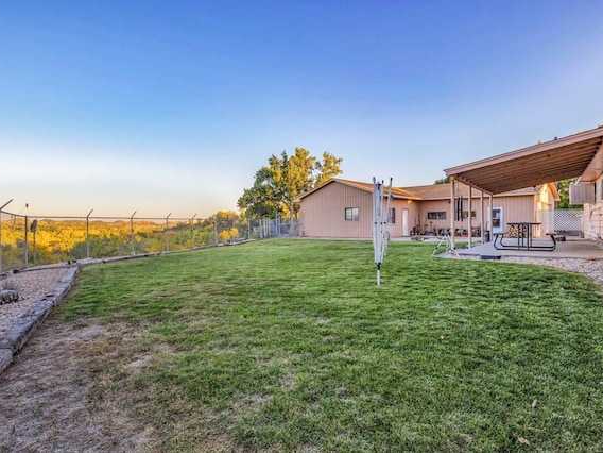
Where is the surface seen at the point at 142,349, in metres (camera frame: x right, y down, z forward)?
(-1.46, 1.13, 3.17)

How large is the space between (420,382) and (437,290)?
3.02 m

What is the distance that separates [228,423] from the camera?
1934 mm

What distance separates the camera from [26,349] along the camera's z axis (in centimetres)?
335

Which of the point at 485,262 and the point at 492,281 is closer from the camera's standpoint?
the point at 492,281

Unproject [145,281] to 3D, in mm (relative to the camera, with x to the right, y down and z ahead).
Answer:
(-3096, 1090, 6869)

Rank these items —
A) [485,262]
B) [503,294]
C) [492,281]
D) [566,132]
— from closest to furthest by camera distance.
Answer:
[503,294], [492,281], [485,262], [566,132]

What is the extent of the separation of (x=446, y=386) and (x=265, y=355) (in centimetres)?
140

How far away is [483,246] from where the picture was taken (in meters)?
11.5

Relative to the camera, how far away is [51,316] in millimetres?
4543

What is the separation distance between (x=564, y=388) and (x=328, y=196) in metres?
20.3

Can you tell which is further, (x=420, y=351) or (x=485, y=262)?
(x=485, y=262)

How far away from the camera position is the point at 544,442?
1.66 m

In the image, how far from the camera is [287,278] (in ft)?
21.7

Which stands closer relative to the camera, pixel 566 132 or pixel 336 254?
pixel 336 254

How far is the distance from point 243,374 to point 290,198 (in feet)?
89.1

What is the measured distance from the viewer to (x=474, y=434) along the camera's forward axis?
1.74 meters

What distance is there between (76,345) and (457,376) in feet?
11.3

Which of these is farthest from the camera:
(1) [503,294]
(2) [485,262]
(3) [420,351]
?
(2) [485,262]

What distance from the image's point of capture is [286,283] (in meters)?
6.05

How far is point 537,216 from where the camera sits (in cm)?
1847

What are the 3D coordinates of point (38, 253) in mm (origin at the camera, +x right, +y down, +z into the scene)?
(-7861, 811, 10361)

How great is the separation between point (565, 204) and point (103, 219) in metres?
33.3
